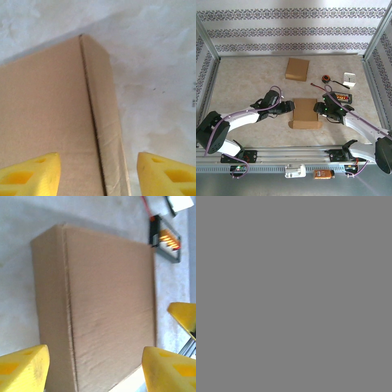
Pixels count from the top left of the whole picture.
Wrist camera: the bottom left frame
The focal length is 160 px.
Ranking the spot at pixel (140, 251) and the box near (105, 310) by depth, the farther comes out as the spot at pixel (140, 251).
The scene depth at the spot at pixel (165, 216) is 39cm.
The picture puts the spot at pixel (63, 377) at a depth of 14cm.
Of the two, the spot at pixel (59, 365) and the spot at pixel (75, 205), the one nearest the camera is the spot at pixel (59, 365).
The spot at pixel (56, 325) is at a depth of 13cm.
